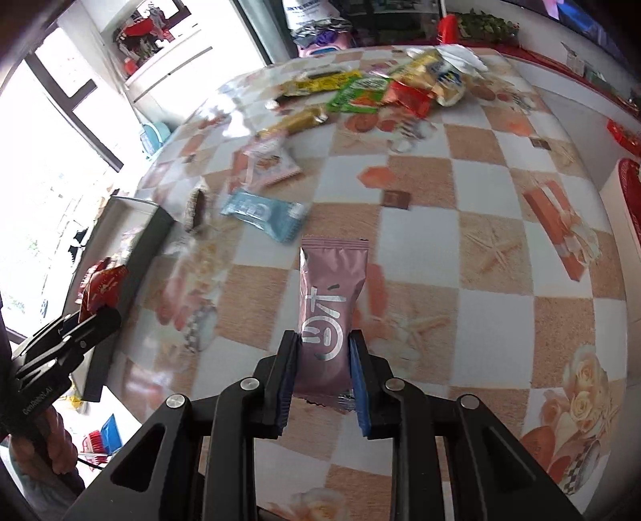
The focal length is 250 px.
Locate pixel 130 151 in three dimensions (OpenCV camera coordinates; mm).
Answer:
(-1862, -1177, 1610)

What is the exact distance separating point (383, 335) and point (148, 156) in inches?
96.91

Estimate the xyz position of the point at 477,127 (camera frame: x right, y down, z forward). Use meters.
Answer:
(0.178, -0.169, 0.205)

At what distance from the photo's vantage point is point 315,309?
123 millimetres

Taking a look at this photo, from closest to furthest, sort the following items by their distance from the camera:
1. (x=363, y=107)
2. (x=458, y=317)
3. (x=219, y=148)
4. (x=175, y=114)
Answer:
1. (x=458, y=317)
2. (x=363, y=107)
3. (x=219, y=148)
4. (x=175, y=114)

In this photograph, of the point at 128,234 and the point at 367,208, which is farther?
the point at 128,234

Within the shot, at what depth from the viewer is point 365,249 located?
14.2cm

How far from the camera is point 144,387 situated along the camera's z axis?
190 mm

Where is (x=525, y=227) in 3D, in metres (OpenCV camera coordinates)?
(0.167, -0.038, 0.150)

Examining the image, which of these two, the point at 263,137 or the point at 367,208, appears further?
the point at 263,137

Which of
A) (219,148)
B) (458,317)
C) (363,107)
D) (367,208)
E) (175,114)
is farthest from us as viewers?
(175,114)

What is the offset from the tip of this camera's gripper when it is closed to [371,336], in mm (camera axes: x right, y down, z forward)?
(31, 5, 29)

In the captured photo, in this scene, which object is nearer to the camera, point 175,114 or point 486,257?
point 486,257

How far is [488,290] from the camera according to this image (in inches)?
5.71

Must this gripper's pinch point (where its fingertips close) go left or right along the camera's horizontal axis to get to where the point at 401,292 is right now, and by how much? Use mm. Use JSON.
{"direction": "right", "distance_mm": 53}

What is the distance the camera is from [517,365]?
0.389 ft

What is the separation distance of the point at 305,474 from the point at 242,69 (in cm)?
180.2

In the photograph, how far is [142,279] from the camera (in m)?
0.255

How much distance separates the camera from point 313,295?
128 millimetres

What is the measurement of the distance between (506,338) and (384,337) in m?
0.087

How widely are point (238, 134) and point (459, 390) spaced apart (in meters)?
0.414

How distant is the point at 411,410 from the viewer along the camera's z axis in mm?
63

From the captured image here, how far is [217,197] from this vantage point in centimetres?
26.7

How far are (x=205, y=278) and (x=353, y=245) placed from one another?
15.4 cm

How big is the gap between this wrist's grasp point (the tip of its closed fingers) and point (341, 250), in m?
0.052

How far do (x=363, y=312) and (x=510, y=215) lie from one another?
5.93 inches

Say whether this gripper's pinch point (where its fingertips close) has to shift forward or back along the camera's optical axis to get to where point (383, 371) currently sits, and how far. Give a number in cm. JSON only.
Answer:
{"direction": "back", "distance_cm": 4.0}
